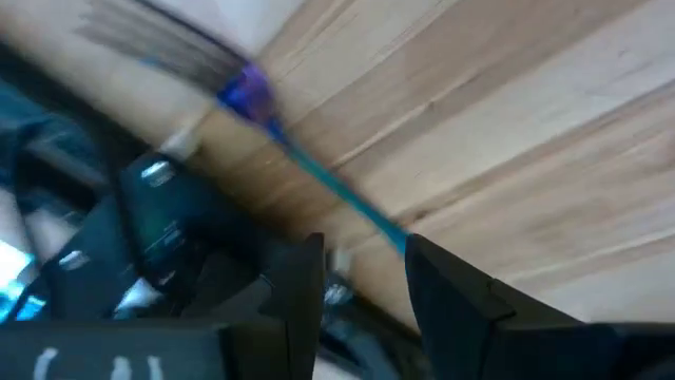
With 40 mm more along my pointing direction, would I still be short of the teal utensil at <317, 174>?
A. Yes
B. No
A. Yes
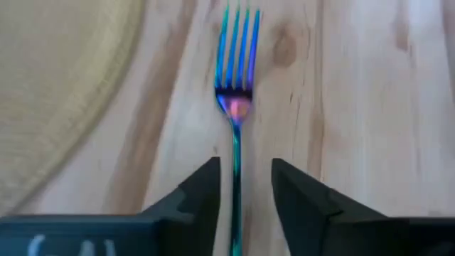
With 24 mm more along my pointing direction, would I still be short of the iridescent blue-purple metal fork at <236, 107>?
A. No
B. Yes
B. Yes
